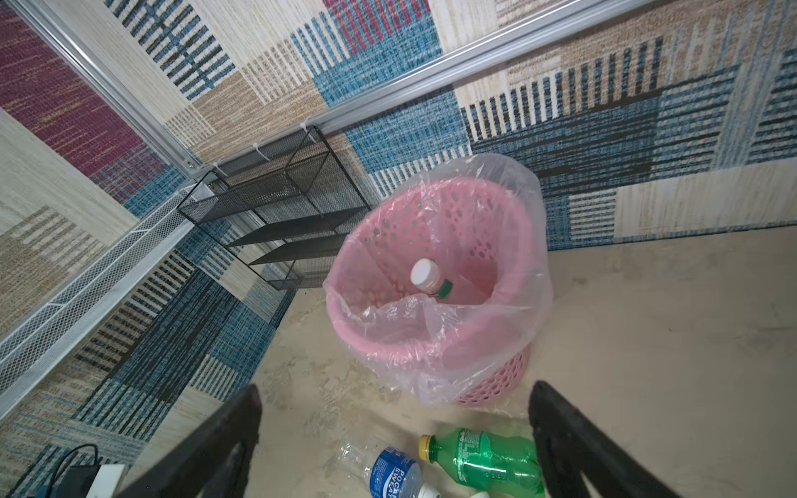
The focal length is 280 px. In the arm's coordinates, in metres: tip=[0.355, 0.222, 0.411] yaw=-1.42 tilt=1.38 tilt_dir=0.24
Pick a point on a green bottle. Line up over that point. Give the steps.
Green bottle: at (488, 462)
Spot straight below the gripper: below the picture
Offset right in the picture ≈ -0.022 m
Offset up in the picture ≈ 0.069 m
Picture right, in the arm's axes = (cos(yaw), sin(yaw)) = (cos(-1.42), sin(-1.42)) = (0.150, -0.989)
Picture up, in the arm's axes = (-sin(yaw), cos(yaw)) = (0.989, 0.150)
Move = offset right × picture right + offset up × picture up = -0.022 × (0.150, -0.989) + 0.069 × (0.989, 0.150) = (0.065, 0.032) m
Target = tip + move = (0.355, 0.222) + (0.065, 0.032) = (0.420, 0.254) m
Distance to move = √(0.065² + 0.032²) = 0.072 m
Already lined up (within 0.02 m)? 0.072 ≥ 0.02, so no
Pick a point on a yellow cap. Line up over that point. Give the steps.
Yellow cap: at (424, 441)
Spot straight below the gripper: below the picture
Offset right in the picture ≈ -0.105 m
Offset up in the picture ≈ 0.105 m
Picture right, in the arm's axes = (cos(yaw), sin(yaw)) = (cos(-1.42), sin(-1.42)) = (0.150, -0.989)
Picture up, in the arm's axes = (-sin(yaw), cos(yaw)) = (0.989, 0.150)
Move = offset right × picture right + offset up × picture up = -0.105 × (0.150, -0.989) + 0.105 × (0.989, 0.150) = (0.088, 0.120) m
Target = tip + move = (0.355, 0.222) + (0.088, 0.120) = (0.443, 0.342) m
Distance to move = √(0.088² + 0.120²) = 0.149 m
Already lined up (within 0.02 m)? 0.149 ≥ 0.02, so no
